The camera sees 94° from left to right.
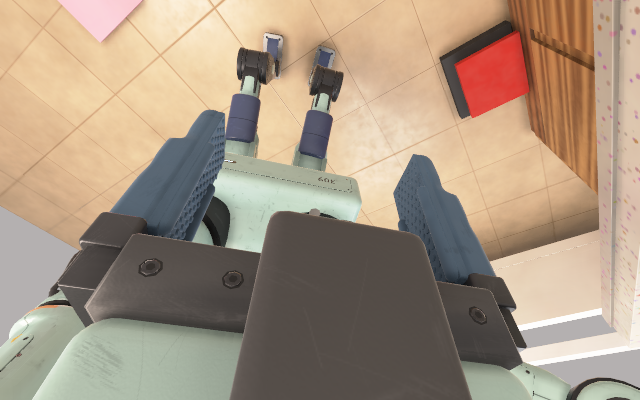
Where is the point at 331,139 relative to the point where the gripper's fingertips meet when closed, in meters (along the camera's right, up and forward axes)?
(0.056, 0.262, 1.242)

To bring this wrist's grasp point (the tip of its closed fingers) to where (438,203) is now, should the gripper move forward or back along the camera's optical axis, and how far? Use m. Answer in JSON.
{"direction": "back", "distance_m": 0.031}

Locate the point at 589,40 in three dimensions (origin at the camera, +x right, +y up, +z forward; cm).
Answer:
(63.7, 37.7, 70.3)

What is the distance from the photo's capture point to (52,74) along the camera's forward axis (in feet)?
4.038

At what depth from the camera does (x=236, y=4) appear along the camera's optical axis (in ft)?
3.450

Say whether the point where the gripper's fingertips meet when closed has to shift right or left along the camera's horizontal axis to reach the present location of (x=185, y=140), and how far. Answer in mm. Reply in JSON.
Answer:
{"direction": "left", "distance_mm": 51}

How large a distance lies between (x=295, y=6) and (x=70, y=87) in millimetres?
1019

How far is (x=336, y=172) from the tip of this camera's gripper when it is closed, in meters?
1.375

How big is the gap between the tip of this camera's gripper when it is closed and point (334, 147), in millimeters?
1292

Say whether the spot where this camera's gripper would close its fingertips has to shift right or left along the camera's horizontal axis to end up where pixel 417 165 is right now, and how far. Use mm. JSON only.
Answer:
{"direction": "right", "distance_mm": 49}

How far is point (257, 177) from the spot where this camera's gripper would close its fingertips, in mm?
398

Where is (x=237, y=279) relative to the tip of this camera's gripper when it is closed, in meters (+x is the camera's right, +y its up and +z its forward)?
(-0.017, -0.041, -0.089)

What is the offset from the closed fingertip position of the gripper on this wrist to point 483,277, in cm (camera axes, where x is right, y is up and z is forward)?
(5.5, -4.8, -6.0)

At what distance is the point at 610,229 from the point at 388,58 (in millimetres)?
879

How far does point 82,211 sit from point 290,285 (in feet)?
7.260

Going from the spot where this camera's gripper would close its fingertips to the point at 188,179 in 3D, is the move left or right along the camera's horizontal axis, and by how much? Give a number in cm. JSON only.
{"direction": "left", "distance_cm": 4.4}

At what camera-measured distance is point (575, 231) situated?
1764mm

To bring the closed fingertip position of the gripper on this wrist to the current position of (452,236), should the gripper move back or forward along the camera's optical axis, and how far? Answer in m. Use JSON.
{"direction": "back", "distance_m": 0.045}

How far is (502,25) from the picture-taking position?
104.7 cm

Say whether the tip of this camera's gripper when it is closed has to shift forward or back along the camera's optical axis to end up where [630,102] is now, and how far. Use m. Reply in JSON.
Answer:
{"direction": "forward", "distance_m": 0.276}
